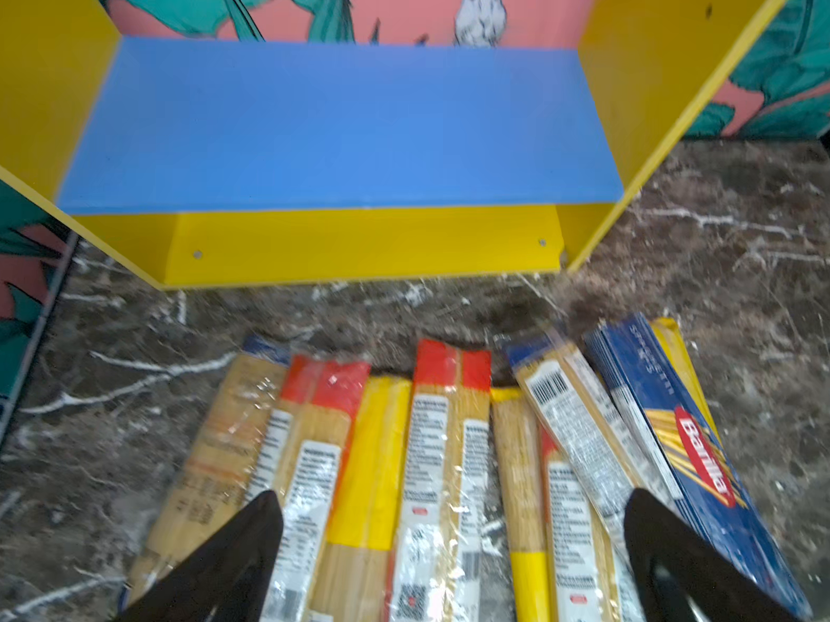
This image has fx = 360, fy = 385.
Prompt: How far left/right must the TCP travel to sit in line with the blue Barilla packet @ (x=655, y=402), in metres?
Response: 0.20 metres right

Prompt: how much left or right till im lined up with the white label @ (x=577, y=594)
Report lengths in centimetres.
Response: 10 centimetres right

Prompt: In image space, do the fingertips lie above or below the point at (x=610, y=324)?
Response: below

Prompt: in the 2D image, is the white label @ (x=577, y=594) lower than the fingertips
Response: yes

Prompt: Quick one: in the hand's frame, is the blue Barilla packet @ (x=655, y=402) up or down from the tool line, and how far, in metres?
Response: 0.14 metres down

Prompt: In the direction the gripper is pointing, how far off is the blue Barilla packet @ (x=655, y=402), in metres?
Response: 0.20 metres

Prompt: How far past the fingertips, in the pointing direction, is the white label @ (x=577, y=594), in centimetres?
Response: 10 centimetres

